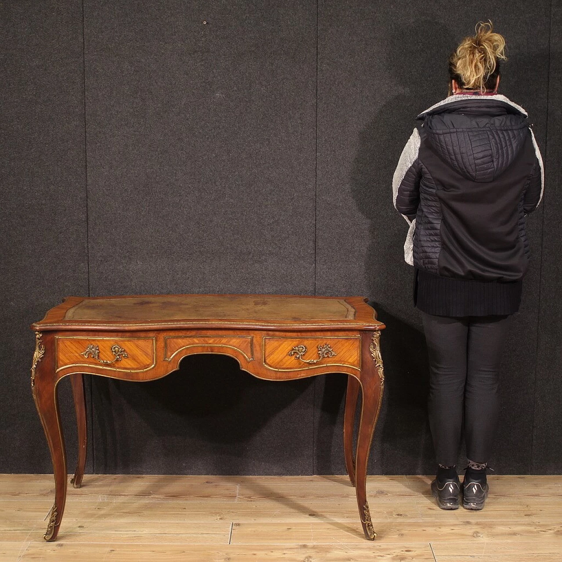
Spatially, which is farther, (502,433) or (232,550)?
(502,433)

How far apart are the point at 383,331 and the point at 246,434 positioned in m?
0.75

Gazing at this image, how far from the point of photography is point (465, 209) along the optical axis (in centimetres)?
214

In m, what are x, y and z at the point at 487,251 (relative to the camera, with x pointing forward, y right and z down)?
(2.18, 0.73, -0.10)

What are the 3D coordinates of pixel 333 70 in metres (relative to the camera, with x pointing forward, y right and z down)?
(2.53, 0.22, -0.87)

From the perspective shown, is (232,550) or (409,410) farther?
(409,410)

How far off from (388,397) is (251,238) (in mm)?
918

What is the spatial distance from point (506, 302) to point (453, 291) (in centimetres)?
20

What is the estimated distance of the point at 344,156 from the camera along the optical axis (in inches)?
101

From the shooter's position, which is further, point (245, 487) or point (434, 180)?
point (245, 487)

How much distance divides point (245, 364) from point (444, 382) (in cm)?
79

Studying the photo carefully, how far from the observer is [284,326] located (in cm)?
205

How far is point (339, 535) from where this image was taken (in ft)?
7.26

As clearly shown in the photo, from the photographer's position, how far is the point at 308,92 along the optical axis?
2.54 m

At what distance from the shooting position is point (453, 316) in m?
2.25

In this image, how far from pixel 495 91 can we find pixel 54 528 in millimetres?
2195

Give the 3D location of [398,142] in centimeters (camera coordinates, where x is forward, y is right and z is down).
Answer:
(257, 49, -58)

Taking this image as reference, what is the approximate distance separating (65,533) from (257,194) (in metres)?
1.49

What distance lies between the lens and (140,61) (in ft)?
8.27

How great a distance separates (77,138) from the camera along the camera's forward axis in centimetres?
256

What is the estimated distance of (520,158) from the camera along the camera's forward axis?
2.17 m
